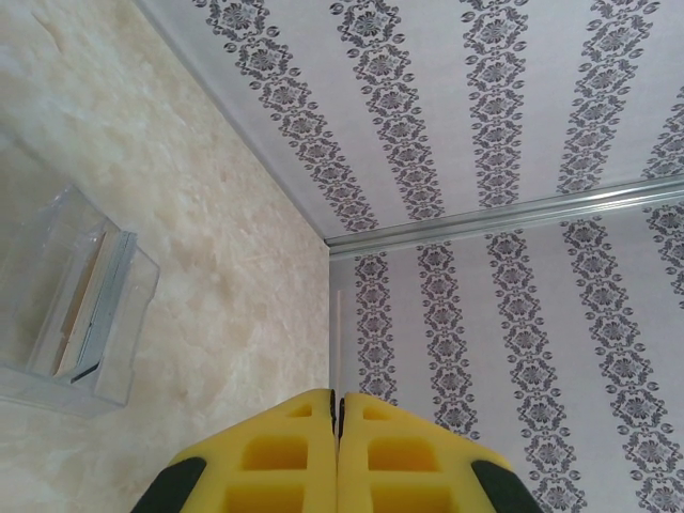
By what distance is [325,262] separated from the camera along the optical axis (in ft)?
2.72

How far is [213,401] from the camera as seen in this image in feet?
1.39

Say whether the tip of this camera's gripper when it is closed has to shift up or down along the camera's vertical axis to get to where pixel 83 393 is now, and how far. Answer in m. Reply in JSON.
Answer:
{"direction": "down", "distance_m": 0.059}

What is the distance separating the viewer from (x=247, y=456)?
2.68 inches

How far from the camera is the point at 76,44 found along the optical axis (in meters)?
0.33

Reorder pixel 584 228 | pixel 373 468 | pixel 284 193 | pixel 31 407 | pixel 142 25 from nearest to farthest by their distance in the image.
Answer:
pixel 373 468, pixel 31 407, pixel 142 25, pixel 284 193, pixel 584 228

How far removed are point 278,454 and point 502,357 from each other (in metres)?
0.73

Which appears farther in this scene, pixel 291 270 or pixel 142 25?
pixel 291 270

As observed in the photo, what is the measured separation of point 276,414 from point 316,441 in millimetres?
13

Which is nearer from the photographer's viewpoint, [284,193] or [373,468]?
[373,468]

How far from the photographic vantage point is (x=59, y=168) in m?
0.30

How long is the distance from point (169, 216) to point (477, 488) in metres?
0.40

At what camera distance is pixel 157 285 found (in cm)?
37.5

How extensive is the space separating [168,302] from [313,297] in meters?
0.37

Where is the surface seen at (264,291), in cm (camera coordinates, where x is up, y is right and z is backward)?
(-4.2, -9.5, -56.8)

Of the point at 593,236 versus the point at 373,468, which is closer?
the point at 373,468

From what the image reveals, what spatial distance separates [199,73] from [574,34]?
1.464 ft

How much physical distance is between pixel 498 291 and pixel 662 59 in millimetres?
412

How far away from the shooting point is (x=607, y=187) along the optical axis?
2.479 feet

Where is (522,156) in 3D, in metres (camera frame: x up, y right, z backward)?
(0.168, 0.304, -0.679)

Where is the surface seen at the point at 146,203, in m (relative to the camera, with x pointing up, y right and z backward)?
(0.051, -0.170, -0.379)

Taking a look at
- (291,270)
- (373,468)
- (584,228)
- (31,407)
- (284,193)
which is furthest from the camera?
(584,228)

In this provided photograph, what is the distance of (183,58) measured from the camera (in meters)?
0.48

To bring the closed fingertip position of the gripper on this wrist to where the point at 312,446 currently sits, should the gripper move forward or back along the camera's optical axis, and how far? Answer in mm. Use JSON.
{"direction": "back", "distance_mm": 26}

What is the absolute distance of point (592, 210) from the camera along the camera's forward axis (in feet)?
2.52

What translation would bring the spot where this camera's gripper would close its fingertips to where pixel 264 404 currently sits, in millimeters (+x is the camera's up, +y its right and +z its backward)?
(-144, -88, -424)

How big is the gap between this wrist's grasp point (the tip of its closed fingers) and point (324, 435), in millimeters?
24
